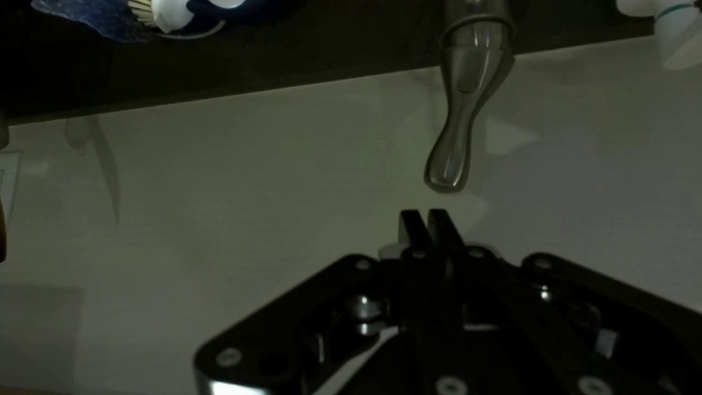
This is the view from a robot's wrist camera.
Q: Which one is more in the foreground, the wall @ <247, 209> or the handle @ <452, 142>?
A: The handle.
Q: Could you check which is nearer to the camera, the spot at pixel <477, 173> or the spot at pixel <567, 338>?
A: The spot at pixel <567, 338>.
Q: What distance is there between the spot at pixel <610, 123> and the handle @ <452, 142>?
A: 184 millimetres.
